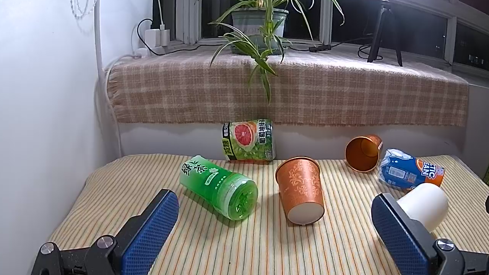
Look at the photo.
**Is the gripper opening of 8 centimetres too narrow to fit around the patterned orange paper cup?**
No

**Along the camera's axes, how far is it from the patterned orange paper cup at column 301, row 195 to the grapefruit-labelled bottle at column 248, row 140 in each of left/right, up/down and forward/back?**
8.2 centimetres left, 6.4 centimetres up, 13.4 centimetres forward

